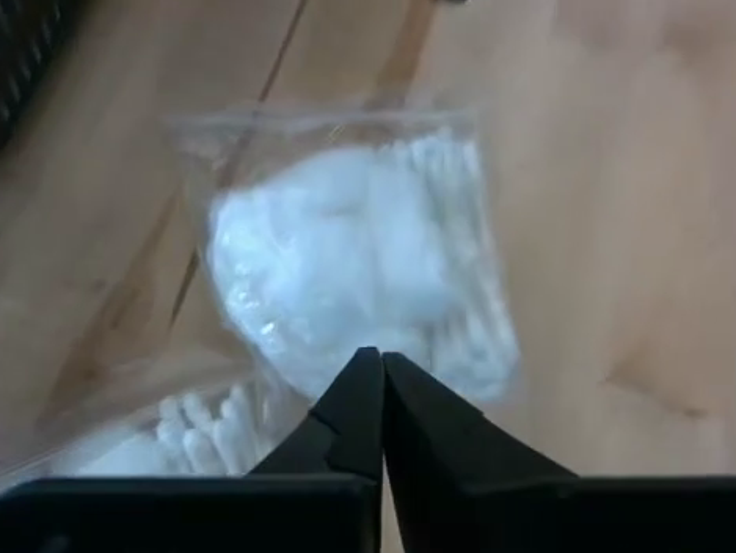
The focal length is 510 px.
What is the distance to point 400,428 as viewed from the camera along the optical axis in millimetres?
82

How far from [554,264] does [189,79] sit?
13.3 centimetres

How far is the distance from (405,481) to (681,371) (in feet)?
0.430

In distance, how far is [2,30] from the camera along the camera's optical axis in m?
0.113

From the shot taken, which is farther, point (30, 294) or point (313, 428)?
point (30, 294)

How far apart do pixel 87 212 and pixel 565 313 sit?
0.493 ft

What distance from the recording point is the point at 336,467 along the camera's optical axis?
2.35 inches

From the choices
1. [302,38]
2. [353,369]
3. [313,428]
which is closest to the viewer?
[313,428]

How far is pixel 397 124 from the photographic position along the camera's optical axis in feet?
0.563

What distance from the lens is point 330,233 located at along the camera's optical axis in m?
0.126

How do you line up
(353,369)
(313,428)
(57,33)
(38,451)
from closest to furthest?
(313,428) → (353,369) → (38,451) → (57,33)

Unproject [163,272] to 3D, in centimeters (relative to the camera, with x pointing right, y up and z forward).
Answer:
(-5.9, 0.1, 14.4)

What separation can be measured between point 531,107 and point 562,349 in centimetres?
8.6

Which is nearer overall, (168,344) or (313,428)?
(313,428)

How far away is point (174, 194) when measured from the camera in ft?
0.493

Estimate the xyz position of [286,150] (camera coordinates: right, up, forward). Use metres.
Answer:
(-0.026, 0.040, 0.161)

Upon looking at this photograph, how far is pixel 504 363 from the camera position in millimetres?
140

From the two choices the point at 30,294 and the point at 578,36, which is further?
the point at 578,36

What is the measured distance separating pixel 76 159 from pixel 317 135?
74mm

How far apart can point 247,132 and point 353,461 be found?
0.411 feet

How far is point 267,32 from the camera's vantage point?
0.171 meters

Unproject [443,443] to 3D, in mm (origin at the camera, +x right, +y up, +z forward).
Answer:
(10, -22, 67)

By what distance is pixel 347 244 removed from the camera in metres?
0.126
